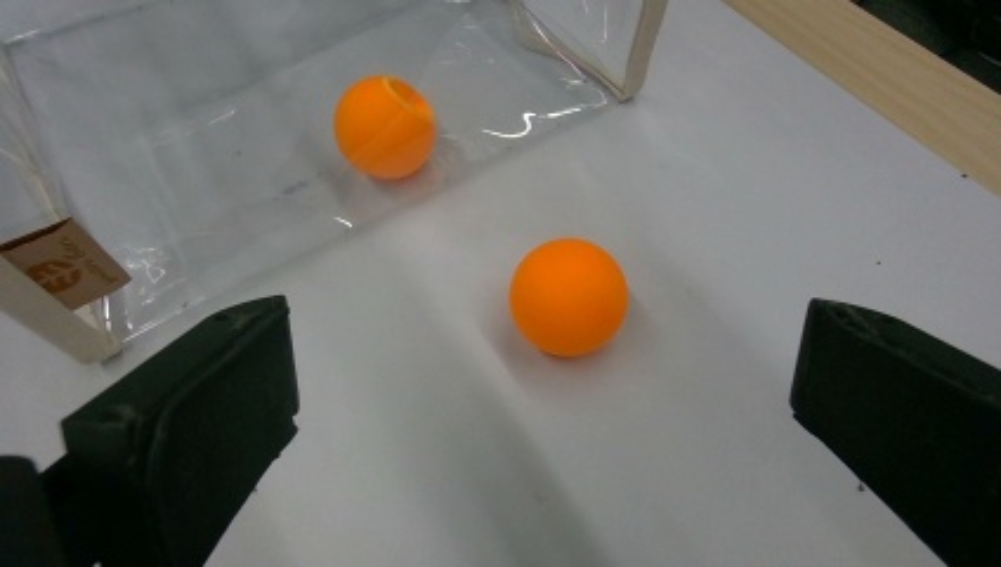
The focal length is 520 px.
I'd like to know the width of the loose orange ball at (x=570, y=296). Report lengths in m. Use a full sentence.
The loose orange ball at (x=570, y=296) has a width of 0.039 m.
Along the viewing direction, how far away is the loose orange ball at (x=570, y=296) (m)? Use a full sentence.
The distance between the lens and the loose orange ball at (x=570, y=296) is 0.162 m.
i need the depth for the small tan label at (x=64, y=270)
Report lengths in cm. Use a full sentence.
Relative to the camera, the small tan label at (x=64, y=270) sits at a depth of 14.6 cm.
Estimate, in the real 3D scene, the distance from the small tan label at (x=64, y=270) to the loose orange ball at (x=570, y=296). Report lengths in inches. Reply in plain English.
Straight-line distance, the small tan label at (x=64, y=270) to the loose orange ball at (x=570, y=296): 5.8 in.
